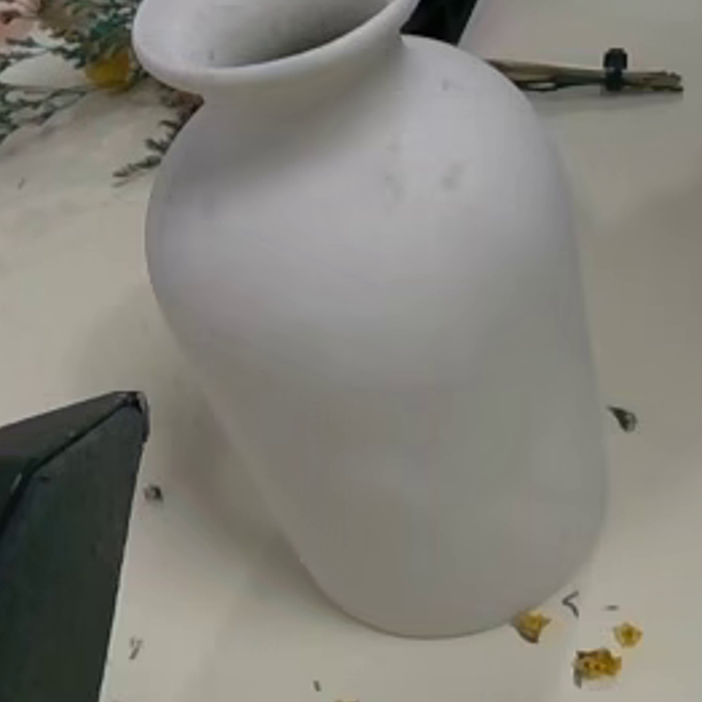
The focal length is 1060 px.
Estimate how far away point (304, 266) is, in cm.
16.0
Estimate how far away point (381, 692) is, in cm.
22.4
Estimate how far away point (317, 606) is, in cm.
24.1
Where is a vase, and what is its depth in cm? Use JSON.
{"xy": [365, 274], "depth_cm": 16.0}
